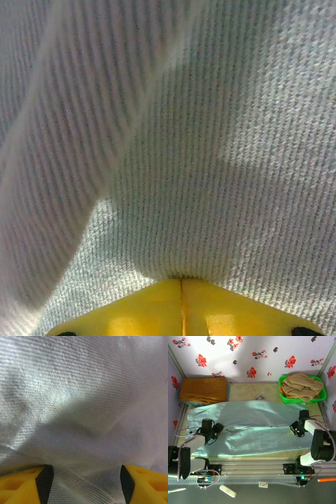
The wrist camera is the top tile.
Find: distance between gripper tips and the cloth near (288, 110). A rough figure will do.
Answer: About 6 cm straight-line.
